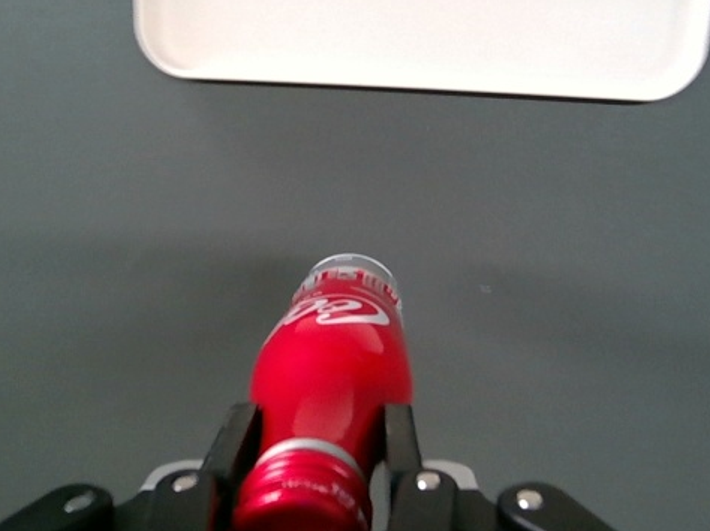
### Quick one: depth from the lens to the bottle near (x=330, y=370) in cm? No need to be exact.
16

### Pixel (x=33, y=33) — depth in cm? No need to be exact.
39

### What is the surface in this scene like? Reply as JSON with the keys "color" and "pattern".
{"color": "grey", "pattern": "plain"}

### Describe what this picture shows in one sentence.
A black two-fingered gripper holds a red bottle with white lettering over a plain grey surface, with part of a white tray-like object at the top.

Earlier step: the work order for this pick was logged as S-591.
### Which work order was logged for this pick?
Work order S-591

